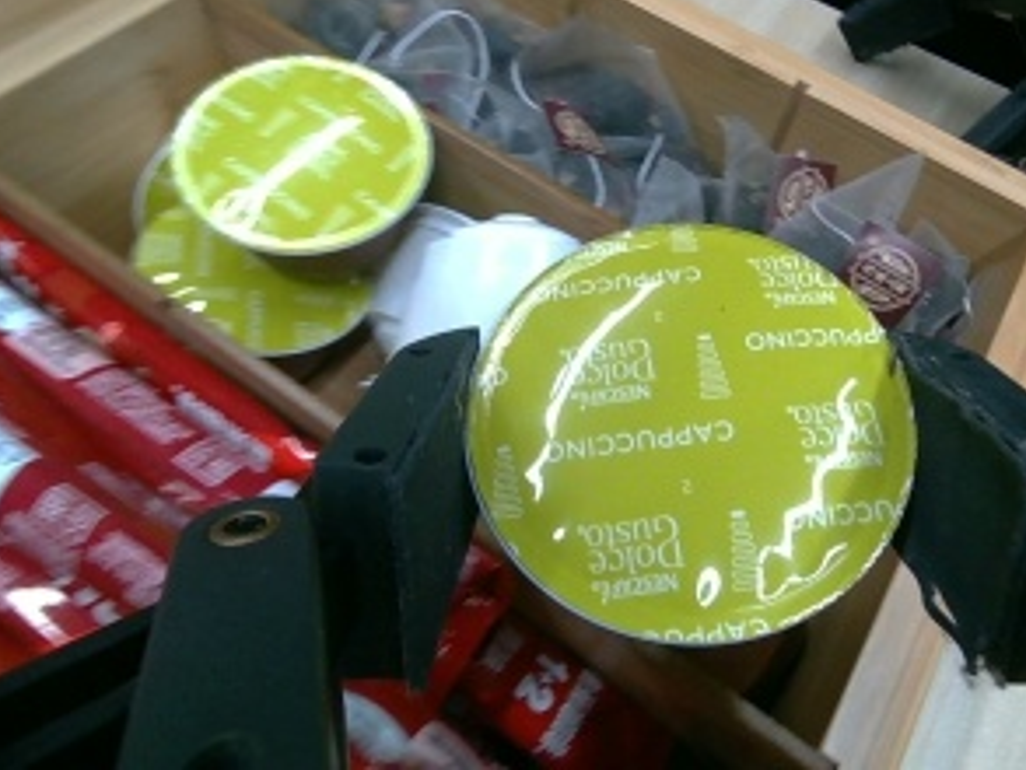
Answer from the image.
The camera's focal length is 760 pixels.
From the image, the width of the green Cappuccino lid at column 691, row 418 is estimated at 5 cm.
